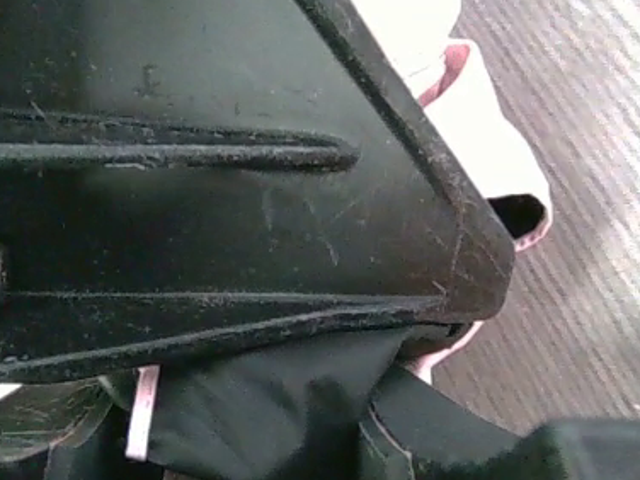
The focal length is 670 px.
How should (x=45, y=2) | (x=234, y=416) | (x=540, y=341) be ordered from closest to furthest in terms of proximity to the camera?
(x=45, y=2) → (x=234, y=416) → (x=540, y=341)

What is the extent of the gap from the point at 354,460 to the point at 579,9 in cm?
11.0

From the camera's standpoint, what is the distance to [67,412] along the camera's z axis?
0.258ft

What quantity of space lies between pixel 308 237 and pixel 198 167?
18 mm

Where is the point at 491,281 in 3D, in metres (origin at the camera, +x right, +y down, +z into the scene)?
(0.025, 0.006, 0.101)

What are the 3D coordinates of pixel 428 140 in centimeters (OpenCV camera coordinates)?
(1.4, -1.3, 8.7)

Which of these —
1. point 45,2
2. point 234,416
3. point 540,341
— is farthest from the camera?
point 540,341

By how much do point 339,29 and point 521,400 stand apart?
0.10 metres

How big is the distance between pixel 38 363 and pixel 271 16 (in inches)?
1.77

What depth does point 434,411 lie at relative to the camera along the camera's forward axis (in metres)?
0.09

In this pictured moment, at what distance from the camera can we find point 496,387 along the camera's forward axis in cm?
15.3

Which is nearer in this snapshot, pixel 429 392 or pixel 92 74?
pixel 92 74

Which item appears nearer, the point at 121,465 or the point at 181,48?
the point at 181,48

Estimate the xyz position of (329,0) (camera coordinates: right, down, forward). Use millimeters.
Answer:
(1, -27, 74)

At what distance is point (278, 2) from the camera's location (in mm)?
74

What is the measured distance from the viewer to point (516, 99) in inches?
6.03

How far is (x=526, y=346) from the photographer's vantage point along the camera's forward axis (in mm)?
150

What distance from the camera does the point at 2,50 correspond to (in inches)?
2.39

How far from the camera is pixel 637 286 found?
0.456 ft

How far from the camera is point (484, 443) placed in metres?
0.07

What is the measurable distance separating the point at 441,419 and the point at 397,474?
1.9 centimetres

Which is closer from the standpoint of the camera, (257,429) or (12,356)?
(12,356)
